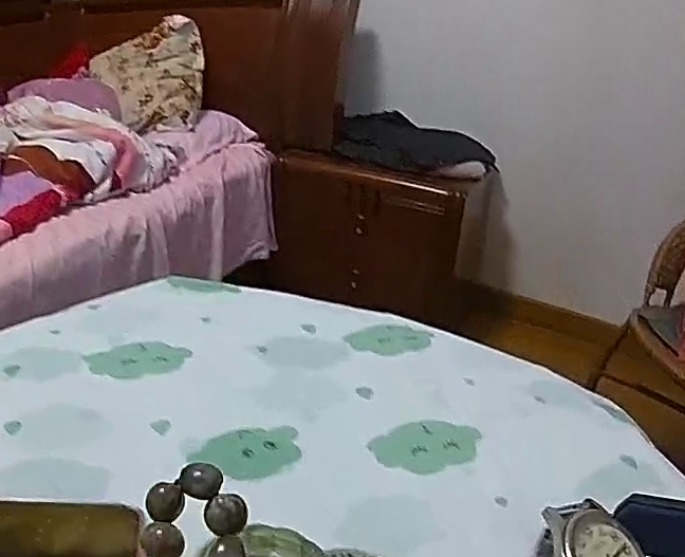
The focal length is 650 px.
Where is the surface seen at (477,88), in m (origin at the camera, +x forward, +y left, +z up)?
(1.873, -0.417, 0.575)

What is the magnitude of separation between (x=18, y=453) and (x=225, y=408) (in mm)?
128

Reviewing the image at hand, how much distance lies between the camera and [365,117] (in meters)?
1.970

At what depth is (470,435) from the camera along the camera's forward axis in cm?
38.9

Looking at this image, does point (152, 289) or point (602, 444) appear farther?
point (152, 289)

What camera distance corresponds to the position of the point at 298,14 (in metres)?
1.766

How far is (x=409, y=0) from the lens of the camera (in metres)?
1.845

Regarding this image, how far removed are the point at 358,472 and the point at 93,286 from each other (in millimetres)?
926

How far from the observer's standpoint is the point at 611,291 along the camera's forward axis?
6.269 feet

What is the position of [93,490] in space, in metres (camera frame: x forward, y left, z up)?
(0.308, 0.129, -0.109)

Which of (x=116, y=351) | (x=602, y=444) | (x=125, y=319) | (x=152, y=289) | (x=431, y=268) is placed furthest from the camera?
(x=431, y=268)

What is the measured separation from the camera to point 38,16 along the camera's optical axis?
6.899ft

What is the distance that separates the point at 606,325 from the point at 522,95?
72.3 centimetres

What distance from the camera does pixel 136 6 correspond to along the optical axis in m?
1.935

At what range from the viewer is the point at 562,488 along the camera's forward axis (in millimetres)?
350

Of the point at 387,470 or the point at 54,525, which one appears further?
the point at 387,470

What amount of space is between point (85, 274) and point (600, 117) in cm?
147.1

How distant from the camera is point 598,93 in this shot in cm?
175.3

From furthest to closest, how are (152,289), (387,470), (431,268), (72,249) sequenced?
1. (431,268)
2. (72,249)
3. (152,289)
4. (387,470)

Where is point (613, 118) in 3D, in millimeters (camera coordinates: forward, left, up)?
(1760, -803, 494)

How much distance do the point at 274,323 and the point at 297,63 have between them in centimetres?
145.1

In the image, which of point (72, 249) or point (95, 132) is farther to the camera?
point (95, 132)

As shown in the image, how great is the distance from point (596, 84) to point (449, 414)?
165.0 centimetres
